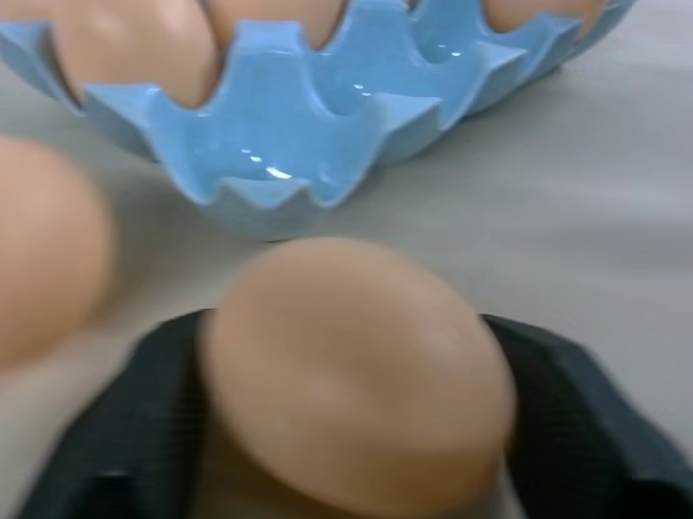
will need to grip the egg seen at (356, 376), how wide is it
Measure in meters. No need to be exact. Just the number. 0.05
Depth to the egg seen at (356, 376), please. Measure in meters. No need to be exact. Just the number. 0.07
